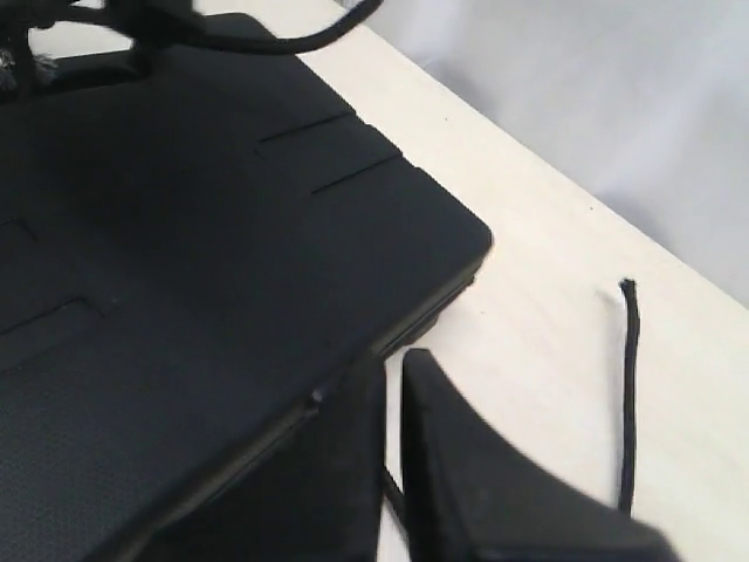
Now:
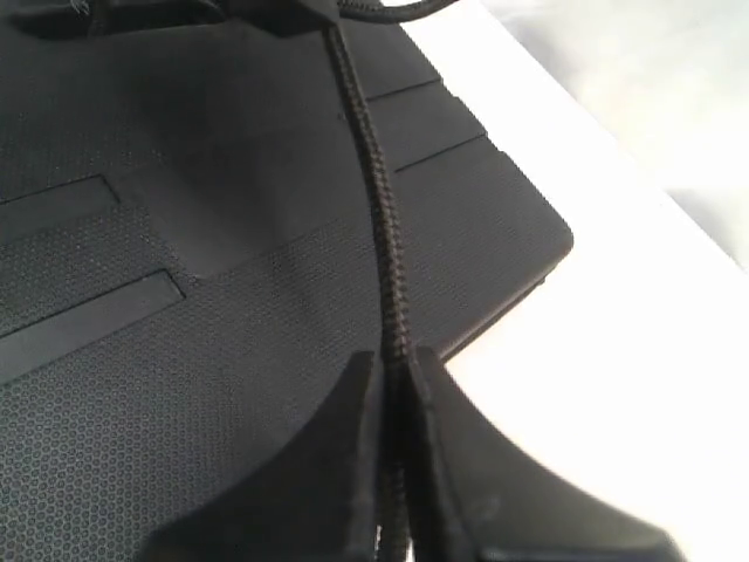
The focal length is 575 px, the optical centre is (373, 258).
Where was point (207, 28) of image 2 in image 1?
[121, 87]
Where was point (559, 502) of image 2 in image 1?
on the gripper
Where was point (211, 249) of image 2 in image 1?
[129, 276]
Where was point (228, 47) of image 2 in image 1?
[142, 101]
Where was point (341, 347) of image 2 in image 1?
[264, 352]
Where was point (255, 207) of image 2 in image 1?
[173, 235]
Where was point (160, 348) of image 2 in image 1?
[80, 367]
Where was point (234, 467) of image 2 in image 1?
[159, 471]
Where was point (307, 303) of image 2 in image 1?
[228, 316]
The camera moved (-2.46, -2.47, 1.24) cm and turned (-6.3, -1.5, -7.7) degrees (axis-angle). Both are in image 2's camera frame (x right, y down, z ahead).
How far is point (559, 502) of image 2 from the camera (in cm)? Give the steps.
In image 1: it moves with the camera, so can't triangulate
Estimated depth ≈ 6.3 cm
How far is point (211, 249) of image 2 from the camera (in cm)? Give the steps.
In image 1: (129, 276)
Lens distortion: small
Without the rotation = (129, 276) rotated by (6.3, 1.5, 7.7) degrees = (149, 181)
Disparity in y = 181 − 249 = -68 px
Pixels from centre = 181 − 258 = -77 px
Depth = (focal length × move down − pixels from centre × move ahead) / disparity = (575 × (-2.47) − (-77) × 1.24) / (-68) = (-1420.25 − (-95.48)) / (-68) = -1324.77 / (-68) = 19.5 cm
